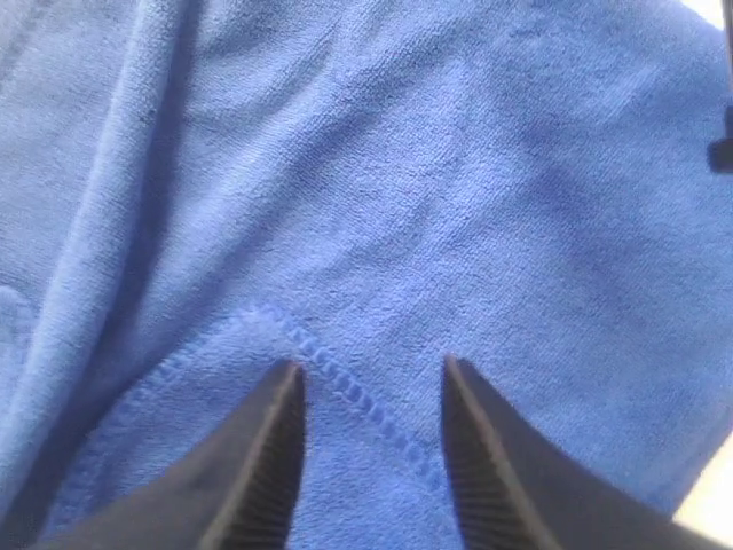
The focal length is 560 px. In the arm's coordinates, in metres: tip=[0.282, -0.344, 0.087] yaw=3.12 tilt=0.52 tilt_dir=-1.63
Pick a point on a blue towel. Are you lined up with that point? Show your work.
Blue towel: pixel (360, 188)
Spot straight below the gripper: (366, 381)
Offset right in the image ≈ -0.001 m
Offset up in the image ≈ 0.061 m
Image right, in the arm's axes = (cos(yaw), sin(yaw)) = (cos(3.12), sin(3.12)) = (-1.000, 0.022)
Image up, in the arm's axes = (-sin(yaw), cos(yaw)) = (-0.022, -1.000)
Move = offset right * image right + offset up * image up = -0.001 * (-1.000, 0.022) + 0.061 * (-0.022, -1.000) = (0.000, -0.061) m
Target = tip + move = (0.282, -0.344) + (0.000, -0.061) = (0.282, -0.405) m
Length of the move = sqrt(0.000^2 + (-0.061)^2) = 0.061 m
Lined up (within 0.02 m)? 0.061 >= 0.02, so no
